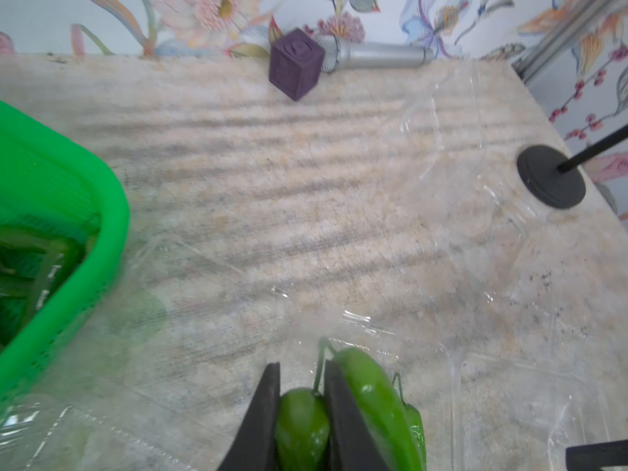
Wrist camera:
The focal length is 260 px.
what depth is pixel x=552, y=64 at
0.570 m
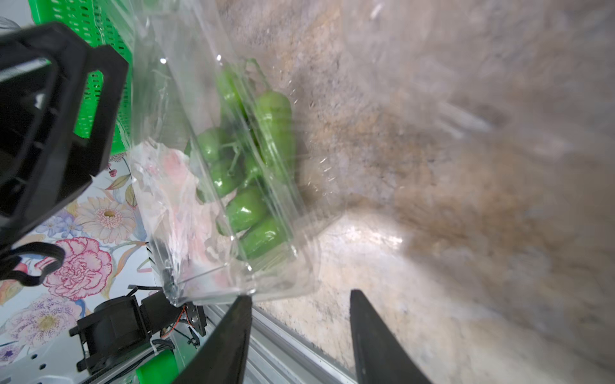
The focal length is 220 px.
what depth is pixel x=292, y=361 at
0.205 m
